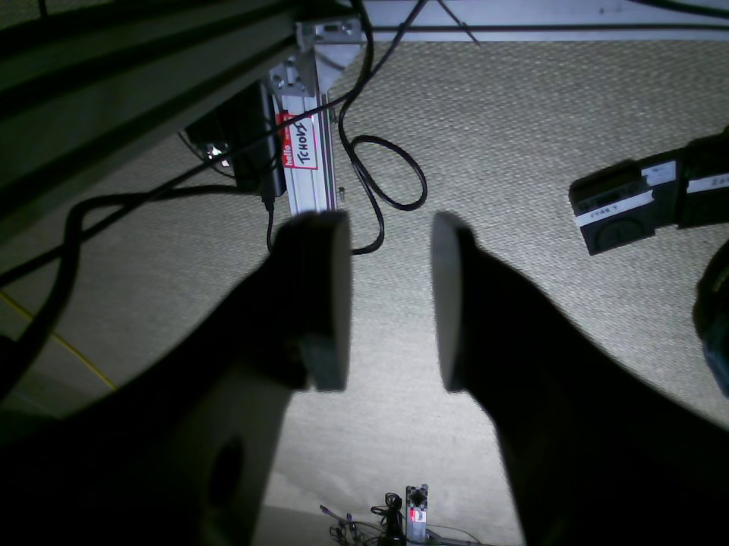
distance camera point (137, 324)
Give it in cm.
108.2 centimeters
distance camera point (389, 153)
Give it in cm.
67.2 centimeters
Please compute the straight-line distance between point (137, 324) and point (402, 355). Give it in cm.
67.2 centimeters
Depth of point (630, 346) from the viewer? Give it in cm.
81.8 centimeters
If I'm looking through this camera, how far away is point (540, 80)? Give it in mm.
570 millimeters
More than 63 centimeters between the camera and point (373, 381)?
Yes
